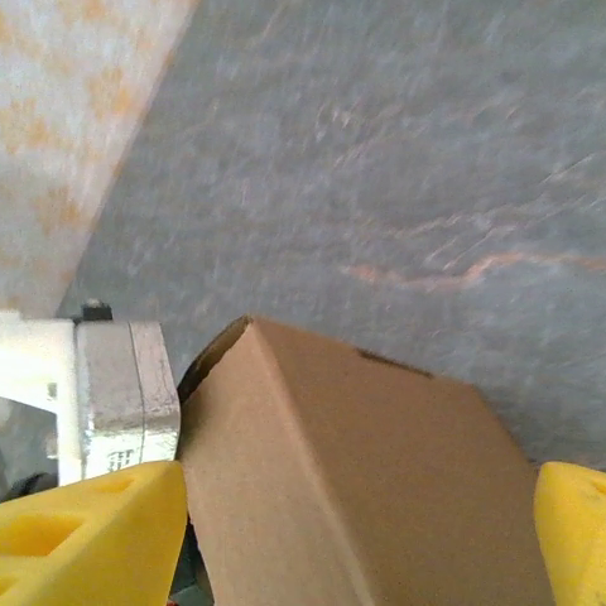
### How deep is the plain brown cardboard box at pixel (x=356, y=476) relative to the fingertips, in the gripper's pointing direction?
0.021 m.

